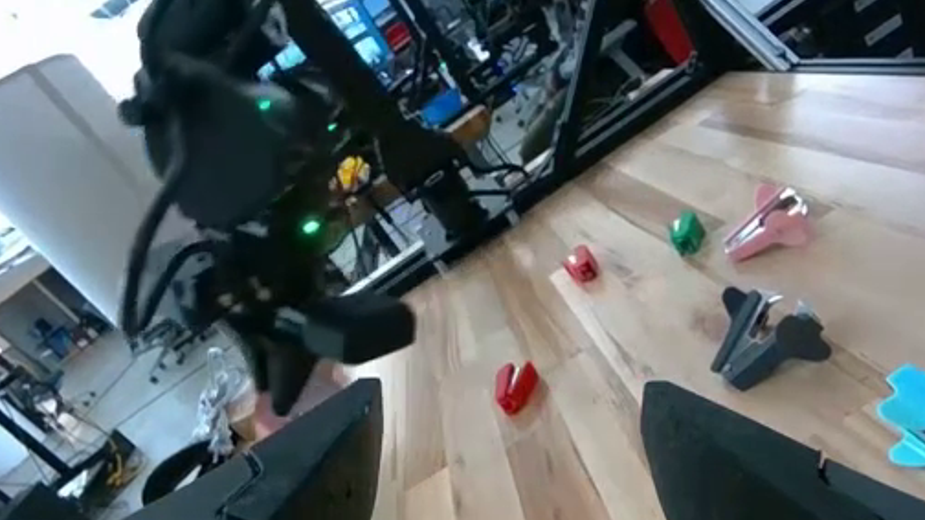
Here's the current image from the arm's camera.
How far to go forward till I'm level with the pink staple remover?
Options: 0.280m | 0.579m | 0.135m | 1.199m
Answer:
0.280m
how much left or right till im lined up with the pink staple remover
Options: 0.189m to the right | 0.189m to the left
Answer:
0.189m to the right
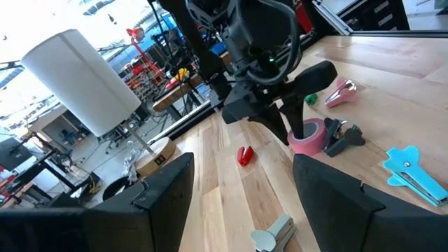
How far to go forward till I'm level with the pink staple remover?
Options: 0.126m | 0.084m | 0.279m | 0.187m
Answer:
0.279m
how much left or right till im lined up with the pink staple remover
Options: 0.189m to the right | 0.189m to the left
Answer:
0.189m to the right
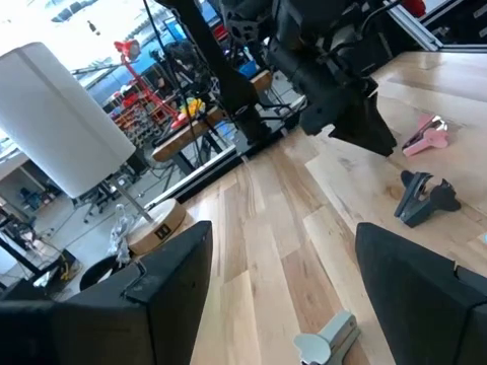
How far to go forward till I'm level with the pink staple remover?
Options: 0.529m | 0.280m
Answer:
0.280m
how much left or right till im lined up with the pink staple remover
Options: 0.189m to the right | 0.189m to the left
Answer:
0.189m to the right
